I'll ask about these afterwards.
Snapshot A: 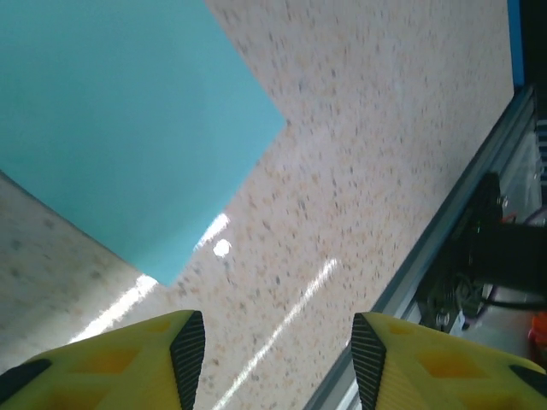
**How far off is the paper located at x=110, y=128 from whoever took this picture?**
The paper located at x=110, y=128 has a depth from the camera of 11.3 cm.

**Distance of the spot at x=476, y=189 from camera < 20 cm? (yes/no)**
no

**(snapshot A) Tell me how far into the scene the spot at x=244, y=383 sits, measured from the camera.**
The spot at x=244, y=383 appears at a camera distance of 16.1 cm.

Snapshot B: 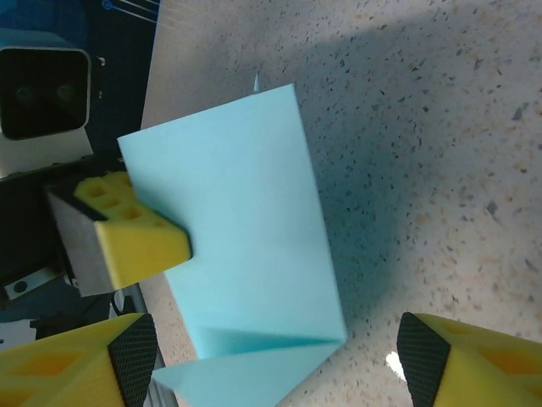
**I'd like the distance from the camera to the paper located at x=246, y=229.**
The estimated depth of the paper located at x=246, y=229 from the camera is 13.2 cm.

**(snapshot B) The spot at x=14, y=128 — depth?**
Seen from the camera, the spot at x=14, y=128 lies at a depth of 15.1 cm.

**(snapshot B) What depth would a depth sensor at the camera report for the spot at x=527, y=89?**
Looking through the camera, the spot at x=527, y=89 is about 10.5 cm away.

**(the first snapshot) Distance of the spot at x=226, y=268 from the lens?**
The camera is separated from the spot at x=226, y=268 by 14.9 cm.

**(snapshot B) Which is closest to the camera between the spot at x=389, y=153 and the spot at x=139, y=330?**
Of the spot at x=389, y=153 and the spot at x=139, y=330, nearest the camera position is the spot at x=139, y=330.

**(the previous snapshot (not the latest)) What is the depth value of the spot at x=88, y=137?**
Seen from the camera, the spot at x=88, y=137 lies at a depth of 10.9 cm.

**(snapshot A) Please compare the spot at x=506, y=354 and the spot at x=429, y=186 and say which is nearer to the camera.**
Between the spot at x=506, y=354 and the spot at x=429, y=186, the one that comes first in depth is the spot at x=506, y=354.

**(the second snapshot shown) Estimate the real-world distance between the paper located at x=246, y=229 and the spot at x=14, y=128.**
The distance separating the paper located at x=246, y=229 and the spot at x=14, y=128 is roughly 11.9 cm.

